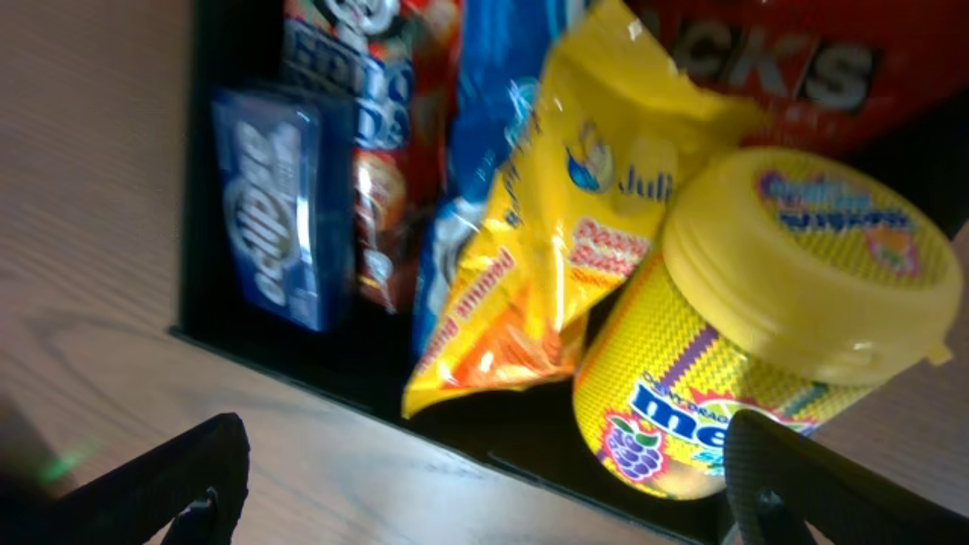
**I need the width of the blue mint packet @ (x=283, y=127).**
4.1 cm

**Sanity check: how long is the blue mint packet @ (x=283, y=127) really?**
7.6 cm

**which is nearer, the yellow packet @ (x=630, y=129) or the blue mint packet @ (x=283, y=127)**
The yellow packet

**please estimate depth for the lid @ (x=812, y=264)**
9.0 cm

